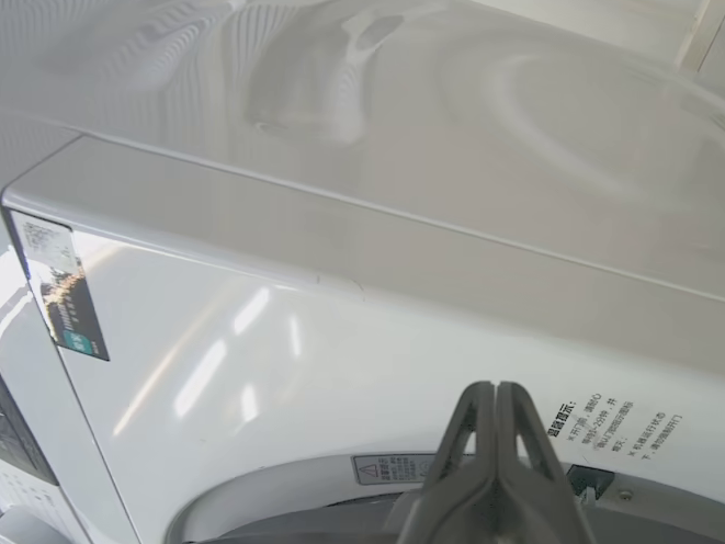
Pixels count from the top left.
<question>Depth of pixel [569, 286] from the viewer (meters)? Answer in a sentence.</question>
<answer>In this image, the depth of pixel [569, 286] is roughly 0.217m.</answer>
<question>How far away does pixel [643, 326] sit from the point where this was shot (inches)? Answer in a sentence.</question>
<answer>Pixel [643, 326] has a depth from the camera of 7.9in.</answer>
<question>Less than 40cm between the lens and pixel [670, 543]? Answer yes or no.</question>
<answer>Yes.</answer>
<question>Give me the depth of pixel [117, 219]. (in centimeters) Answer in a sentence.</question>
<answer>Seen from the camera, pixel [117, 219] lies at a depth of 22.2cm.</answer>
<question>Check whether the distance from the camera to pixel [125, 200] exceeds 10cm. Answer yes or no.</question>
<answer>Yes.</answer>
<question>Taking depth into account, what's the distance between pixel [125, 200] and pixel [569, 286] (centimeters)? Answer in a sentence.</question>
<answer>The actual distance between pixel [125, 200] and pixel [569, 286] is close to 18.0cm.</answer>
